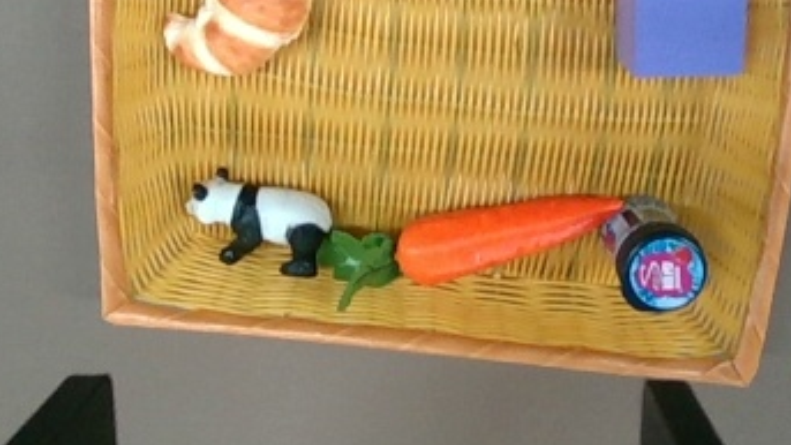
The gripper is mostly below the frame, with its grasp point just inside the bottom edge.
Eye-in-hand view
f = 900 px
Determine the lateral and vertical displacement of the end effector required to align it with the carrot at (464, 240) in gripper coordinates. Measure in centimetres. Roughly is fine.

3 right, then 6 down

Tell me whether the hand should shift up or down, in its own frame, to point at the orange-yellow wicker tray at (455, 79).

up

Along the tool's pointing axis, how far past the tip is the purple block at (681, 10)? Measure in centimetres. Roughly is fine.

33

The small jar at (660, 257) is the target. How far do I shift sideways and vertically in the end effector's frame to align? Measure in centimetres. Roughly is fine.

13 right, then 6 down

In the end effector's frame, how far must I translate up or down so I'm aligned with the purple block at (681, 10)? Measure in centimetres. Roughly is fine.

8 up

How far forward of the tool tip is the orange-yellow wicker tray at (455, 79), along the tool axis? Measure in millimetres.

399

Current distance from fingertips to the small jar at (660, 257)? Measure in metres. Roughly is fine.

0.35

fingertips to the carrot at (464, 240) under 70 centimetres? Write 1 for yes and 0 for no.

1

